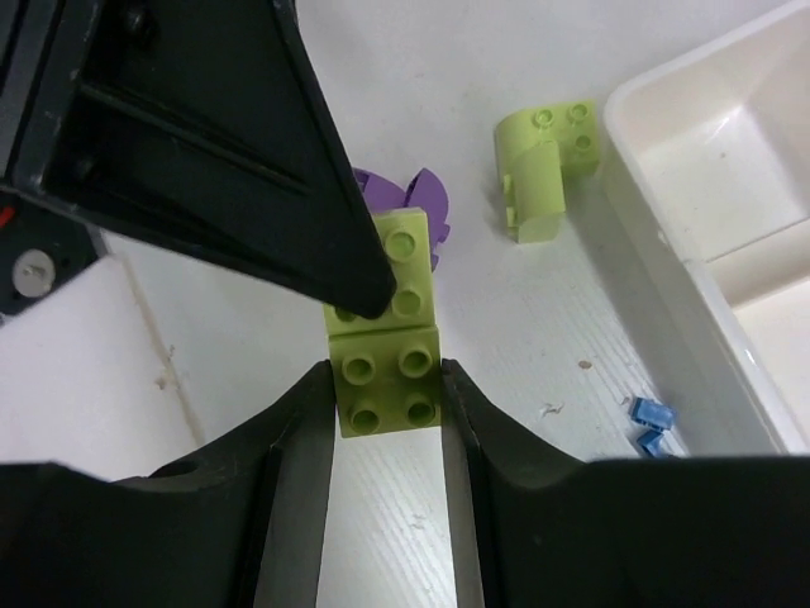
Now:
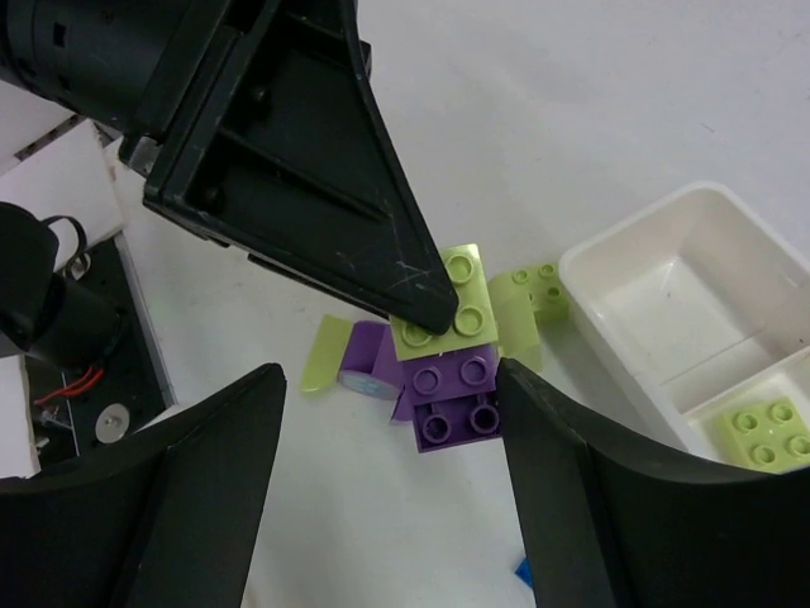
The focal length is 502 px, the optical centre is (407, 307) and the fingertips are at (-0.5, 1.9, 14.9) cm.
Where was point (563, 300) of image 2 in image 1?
[595, 154]
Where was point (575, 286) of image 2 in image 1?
[618, 137]
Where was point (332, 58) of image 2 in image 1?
out of view
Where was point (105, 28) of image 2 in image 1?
out of view
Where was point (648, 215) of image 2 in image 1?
[726, 47]
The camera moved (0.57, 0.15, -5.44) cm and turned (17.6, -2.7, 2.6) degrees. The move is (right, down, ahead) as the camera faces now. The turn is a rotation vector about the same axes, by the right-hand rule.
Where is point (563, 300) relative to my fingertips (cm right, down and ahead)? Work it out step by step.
Match in image 1: (595, 154)
Lens distortion: small
With the camera's turn undone = (595, 154) rotated by (-17.6, 2.7, -2.6) degrees = (610, 303)
Parallax in x = 610 − 563 = 47 px
Pixels from centre = 610 − 407 = 203 px
Depth = (focal length × move right − pixels from centre × move ahead) ÷ parallax = (502 × 0.57 − 203 × (-5.44)) ÷ 47 = (286.14 − (-1104.32)) ÷ 47 = 1390.46 ÷ 47 = 29.6 cm
Right of the camera = (x − centre x) × depth ÷ focal length = (563 − 407) × 29.6 ÷ 502 = 9.2 cm
Down from the camera = (y − centre y) × depth ÷ focal length = (300 − 307) × 29.6 ÷ 502 = -0.4 cm
Offset = (right, down, depth) − fingertips = (9.2, -0.4, 29.6) − (-0.5, 1.9, 14.9) = (9.7, -2.3, 14.7) cm
Between the fingers? no
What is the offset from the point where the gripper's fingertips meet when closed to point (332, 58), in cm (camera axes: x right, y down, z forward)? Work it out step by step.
Match in image 1: out of view, so can't triangulate
Depth ≈ 14.1 cm
Right of the camera = (x − centre x) × depth ÷ focal length = (332 − 407) × 14.1 ÷ 502 = -2.1 cm
Down from the camera = (y − centre y) × depth ÷ focal length = (58 − 307) × 14.1 ÷ 502 = -7.0 cm
Offset = (right, down, depth) − fingertips = (-2.1, -7.0, 14.1) − (-0.5, 1.9, 14.9) = (-1.6, -8.9, -0.8) cm
Between the fingers? no
